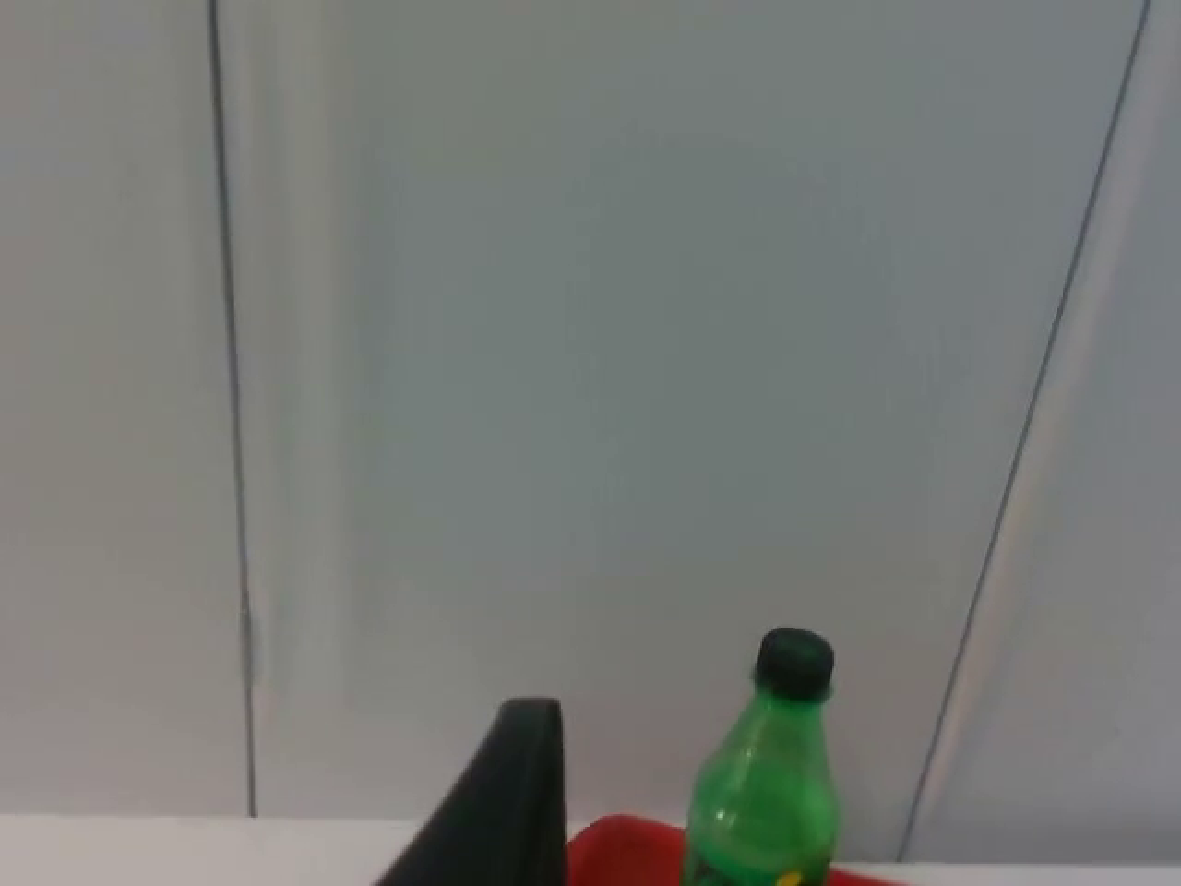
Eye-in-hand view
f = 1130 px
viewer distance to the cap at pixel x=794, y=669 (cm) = 43
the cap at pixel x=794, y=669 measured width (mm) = 28
